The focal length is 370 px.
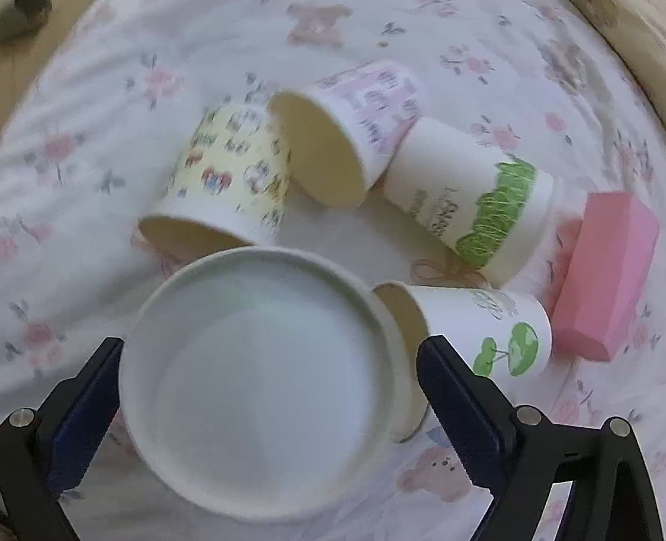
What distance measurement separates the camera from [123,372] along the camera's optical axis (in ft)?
0.213

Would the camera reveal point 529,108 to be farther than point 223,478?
Yes

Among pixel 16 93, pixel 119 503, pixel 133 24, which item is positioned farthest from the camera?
pixel 16 93

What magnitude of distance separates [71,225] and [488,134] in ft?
0.926

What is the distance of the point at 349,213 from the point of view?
0.675 feet

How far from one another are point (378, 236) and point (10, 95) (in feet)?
4.092

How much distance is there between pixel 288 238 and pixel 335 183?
0.044 meters

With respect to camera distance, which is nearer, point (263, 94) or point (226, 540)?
point (226, 540)

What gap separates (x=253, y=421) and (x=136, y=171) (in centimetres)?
19.0

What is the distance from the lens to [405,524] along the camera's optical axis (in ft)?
0.533

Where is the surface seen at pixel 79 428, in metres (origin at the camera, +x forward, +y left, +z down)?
(0.065, 0.057, 0.039)

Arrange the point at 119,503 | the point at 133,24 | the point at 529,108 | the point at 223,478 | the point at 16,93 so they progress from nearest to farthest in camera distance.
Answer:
the point at 223,478 → the point at 119,503 → the point at 133,24 → the point at 529,108 → the point at 16,93

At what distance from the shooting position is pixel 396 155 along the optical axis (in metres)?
0.171

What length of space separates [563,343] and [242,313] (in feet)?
0.681

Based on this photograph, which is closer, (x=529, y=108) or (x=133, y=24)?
(x=133, y=24)

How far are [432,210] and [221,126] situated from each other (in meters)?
0.108

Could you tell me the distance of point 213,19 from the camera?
0.748 ft

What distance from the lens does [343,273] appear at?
0.076m

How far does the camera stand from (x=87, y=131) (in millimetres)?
194

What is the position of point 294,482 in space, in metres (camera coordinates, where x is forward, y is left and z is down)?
(0.065, 0.006, 0.043)

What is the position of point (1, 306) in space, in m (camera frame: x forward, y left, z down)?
(0.152, 0.195, 0.028)

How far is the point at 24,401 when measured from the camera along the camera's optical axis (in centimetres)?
14.5

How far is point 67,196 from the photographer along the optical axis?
0.183 meters
